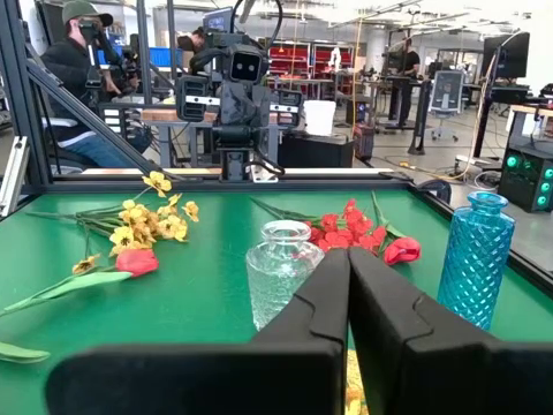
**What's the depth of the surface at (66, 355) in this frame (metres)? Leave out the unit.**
0.34

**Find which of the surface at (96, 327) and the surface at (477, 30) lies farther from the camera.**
surface at (477, 30)

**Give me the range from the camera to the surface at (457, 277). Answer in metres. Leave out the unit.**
0.36

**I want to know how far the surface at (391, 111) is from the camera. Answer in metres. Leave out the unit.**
5.22

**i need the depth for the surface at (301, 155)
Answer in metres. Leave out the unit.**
2.90

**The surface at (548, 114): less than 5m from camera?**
Yes

